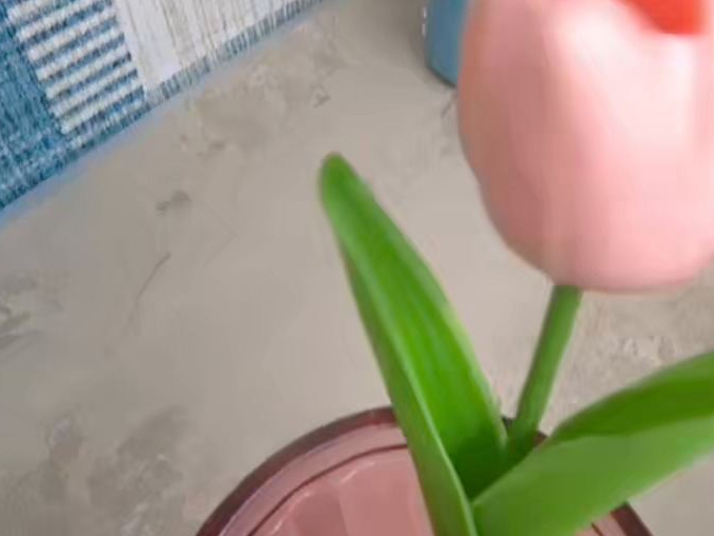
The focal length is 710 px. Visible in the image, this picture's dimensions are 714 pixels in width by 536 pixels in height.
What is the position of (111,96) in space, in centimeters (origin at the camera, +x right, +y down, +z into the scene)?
(-17.7, -11.9, 57.7)

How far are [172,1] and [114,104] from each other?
8.6 centimetres

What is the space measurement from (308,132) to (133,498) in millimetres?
275

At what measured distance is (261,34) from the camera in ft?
2.155

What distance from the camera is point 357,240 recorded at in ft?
0.378

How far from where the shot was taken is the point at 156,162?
531mm

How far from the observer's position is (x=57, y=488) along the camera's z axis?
38.5 centimetres

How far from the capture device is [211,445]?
392mm

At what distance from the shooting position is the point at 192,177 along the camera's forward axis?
52.0 centimetres

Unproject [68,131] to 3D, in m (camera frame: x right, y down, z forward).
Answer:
(-0.202, -0.091, 0.560)

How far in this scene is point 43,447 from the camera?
0.401 m

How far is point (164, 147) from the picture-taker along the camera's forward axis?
53.9 centimetres

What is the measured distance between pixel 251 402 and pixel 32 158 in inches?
10.21

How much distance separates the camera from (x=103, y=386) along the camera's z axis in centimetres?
42.0

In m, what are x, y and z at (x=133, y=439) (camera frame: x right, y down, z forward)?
(-0.116, 0.087, 0.399)
